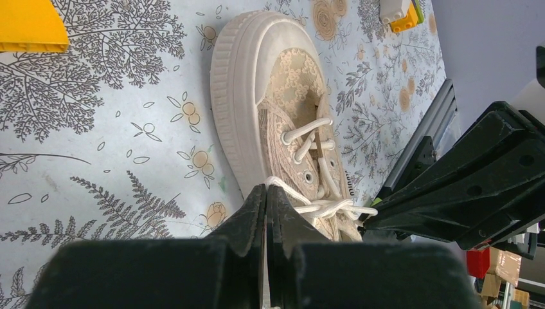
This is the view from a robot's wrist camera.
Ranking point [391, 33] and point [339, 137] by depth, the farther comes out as point [391, 33].
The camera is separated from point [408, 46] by 462 mm.
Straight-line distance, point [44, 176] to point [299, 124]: 167 mm.
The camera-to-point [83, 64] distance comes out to 153 mm.
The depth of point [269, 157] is 184 mm.
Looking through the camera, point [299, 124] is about 226 mm away.
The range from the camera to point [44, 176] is 142 mm.
